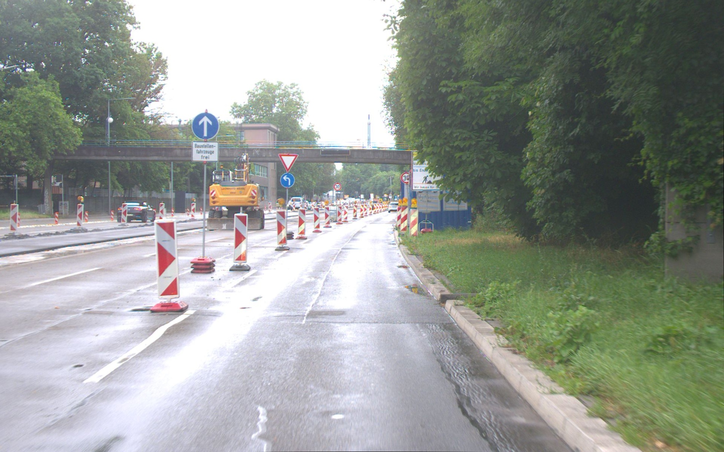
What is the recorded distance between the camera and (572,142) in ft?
72.3

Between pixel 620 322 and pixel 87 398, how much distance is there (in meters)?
5.42

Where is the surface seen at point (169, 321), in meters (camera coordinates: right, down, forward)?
(-2.33, 1.22, 15.81)

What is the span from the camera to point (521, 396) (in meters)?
10.3

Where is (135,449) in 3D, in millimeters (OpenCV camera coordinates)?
(-1373, 1390, 7912)

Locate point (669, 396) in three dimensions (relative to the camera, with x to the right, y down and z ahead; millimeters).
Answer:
(1900, 1067, 7927)

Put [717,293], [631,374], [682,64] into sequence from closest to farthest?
[631,374] → [717,293] → [682,64]

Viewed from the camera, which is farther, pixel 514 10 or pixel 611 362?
pixel 514 10

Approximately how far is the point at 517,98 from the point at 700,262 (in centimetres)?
1019

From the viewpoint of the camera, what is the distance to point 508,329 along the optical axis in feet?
45.0

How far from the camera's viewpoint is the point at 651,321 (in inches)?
465

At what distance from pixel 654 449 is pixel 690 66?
973cm

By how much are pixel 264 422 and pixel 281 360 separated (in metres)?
3.33

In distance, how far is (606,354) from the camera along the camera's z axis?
32.1ft

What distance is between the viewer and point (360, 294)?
67.4 feet

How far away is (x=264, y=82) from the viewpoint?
2801 cm

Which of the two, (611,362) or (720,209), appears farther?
(720,209)

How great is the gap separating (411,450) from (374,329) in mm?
7547

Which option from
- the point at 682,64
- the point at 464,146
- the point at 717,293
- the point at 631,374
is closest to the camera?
the point at 631,374

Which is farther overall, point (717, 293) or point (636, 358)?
point (717, 293)

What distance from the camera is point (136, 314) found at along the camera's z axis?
17091 mm

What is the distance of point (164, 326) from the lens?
15.3 meters

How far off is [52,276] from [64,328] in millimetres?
9865
